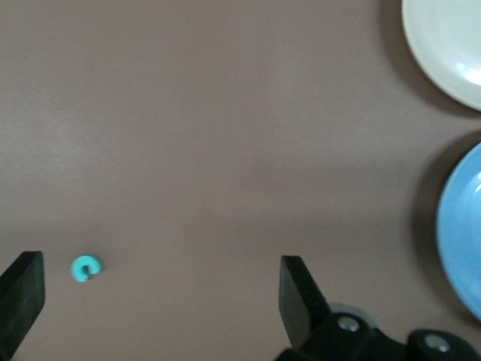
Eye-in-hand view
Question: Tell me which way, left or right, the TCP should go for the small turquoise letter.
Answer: left

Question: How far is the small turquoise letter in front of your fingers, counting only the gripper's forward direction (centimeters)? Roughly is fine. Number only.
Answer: 21

